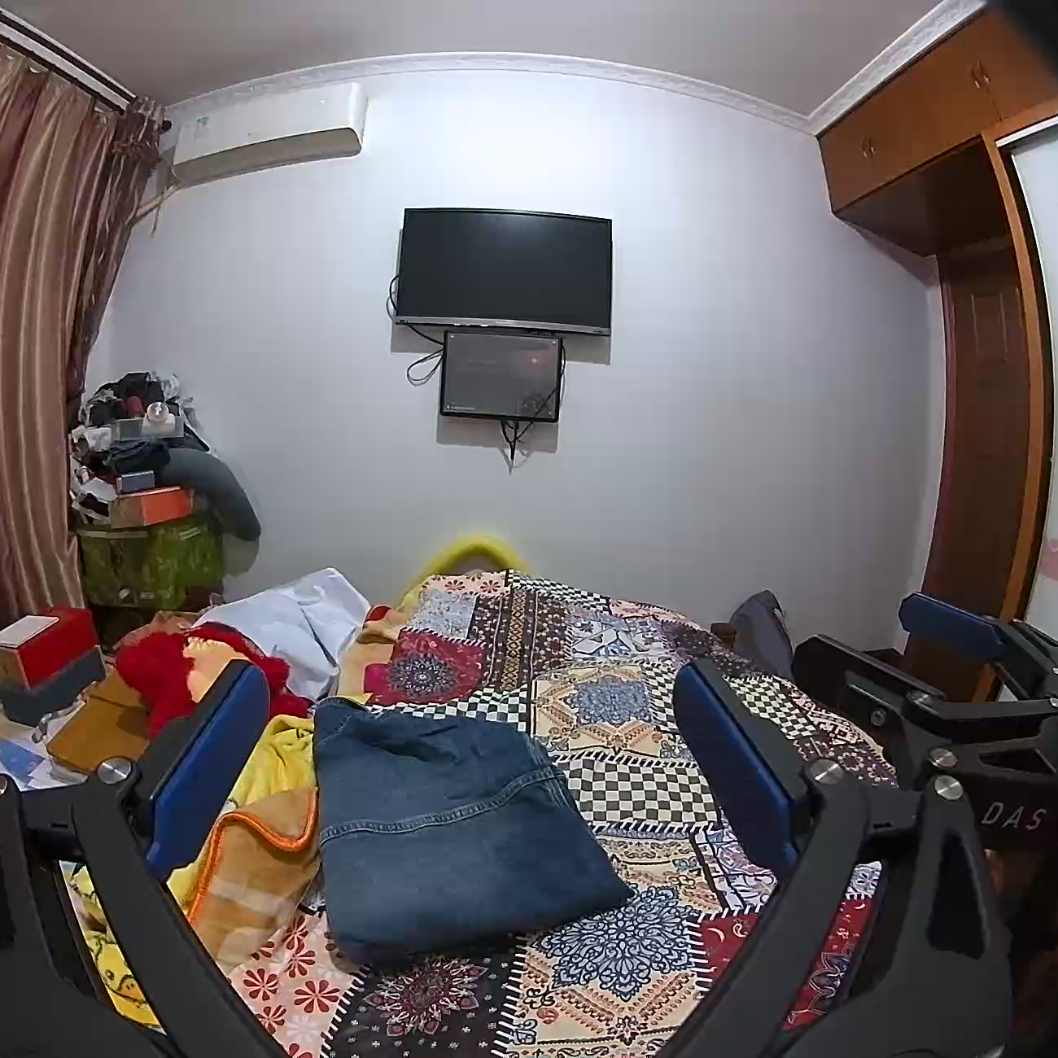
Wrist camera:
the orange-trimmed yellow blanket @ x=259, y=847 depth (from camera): 359 millimeters
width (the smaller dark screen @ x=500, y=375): 397 millimeters
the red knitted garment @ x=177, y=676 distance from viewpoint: 629 millimeters
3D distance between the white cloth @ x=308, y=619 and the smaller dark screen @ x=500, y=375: 1020 millimeters
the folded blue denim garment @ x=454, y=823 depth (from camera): 403 millimeters
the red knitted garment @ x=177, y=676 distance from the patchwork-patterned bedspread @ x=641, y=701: 680 millimeters
